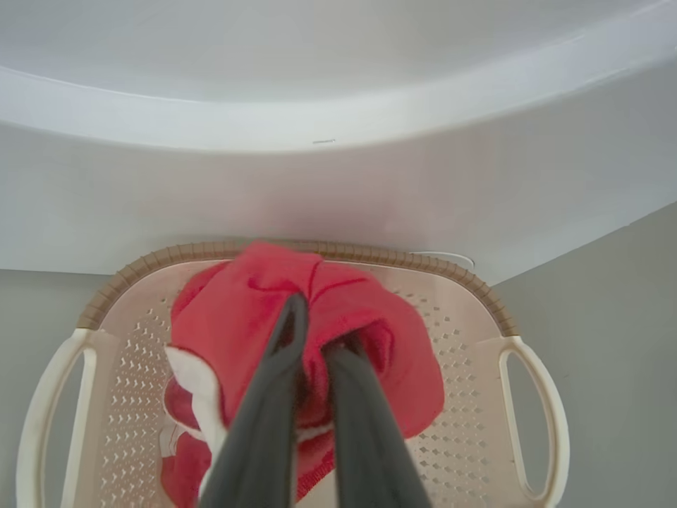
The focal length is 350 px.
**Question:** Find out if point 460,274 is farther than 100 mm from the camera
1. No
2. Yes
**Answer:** 2

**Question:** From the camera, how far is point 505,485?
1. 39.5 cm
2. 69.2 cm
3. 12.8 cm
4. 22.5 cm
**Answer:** 4

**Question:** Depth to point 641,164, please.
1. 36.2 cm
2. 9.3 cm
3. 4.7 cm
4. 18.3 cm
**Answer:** 4

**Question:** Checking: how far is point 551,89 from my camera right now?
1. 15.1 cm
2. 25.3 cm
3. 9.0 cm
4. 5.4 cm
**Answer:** 1

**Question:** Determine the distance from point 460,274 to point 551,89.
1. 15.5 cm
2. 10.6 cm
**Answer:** 1

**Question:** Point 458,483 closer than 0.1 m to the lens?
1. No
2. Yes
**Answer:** 1

